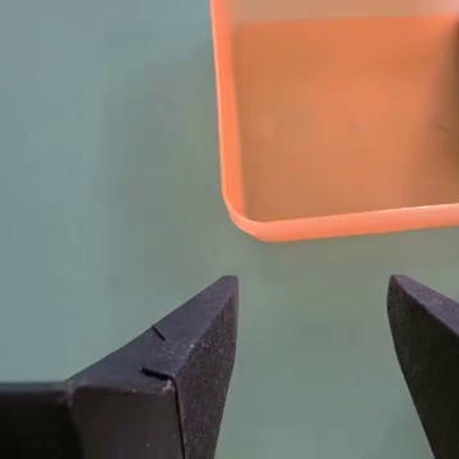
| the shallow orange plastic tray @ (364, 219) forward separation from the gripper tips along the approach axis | 10 cm |
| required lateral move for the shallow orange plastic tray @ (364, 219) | right |
